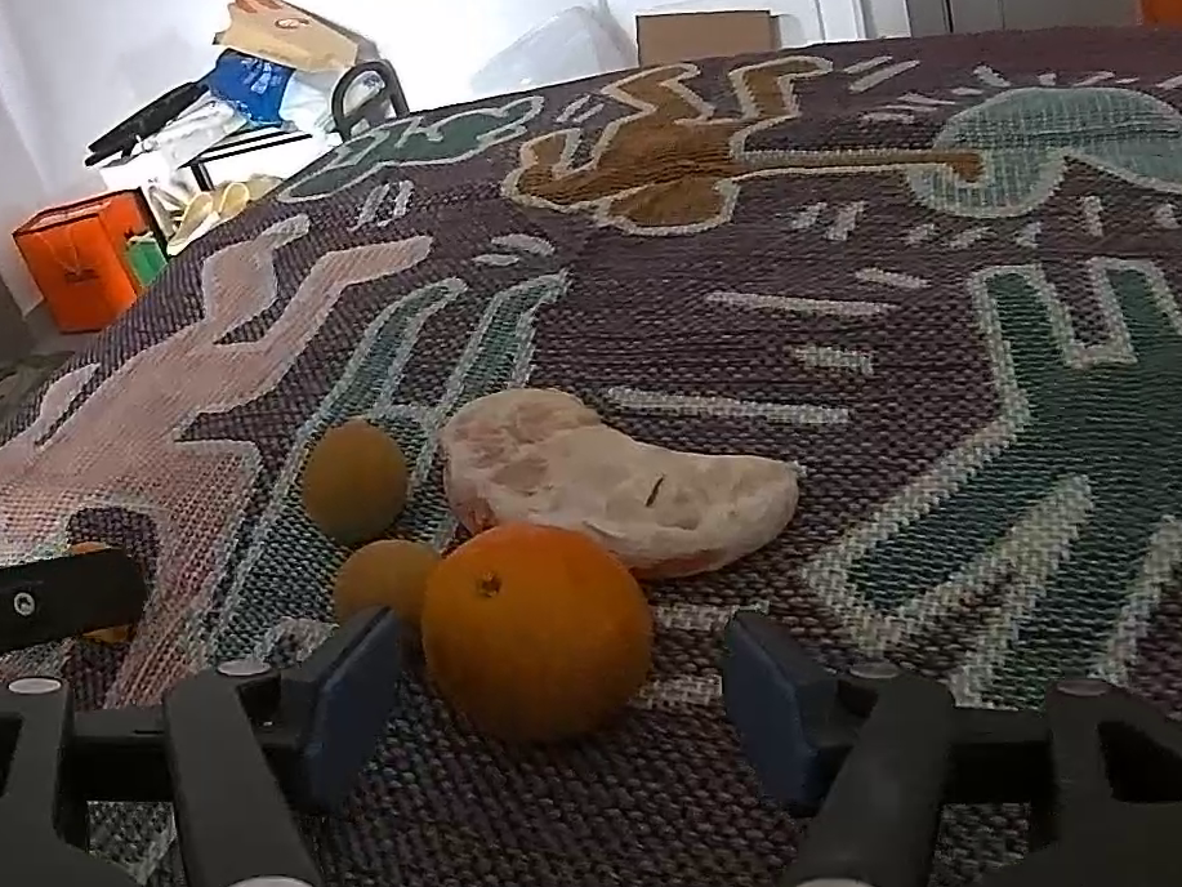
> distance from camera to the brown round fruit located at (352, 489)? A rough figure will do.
23 cm
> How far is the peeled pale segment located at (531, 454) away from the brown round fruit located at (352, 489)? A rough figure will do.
4 cm
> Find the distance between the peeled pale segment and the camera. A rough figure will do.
22 cm
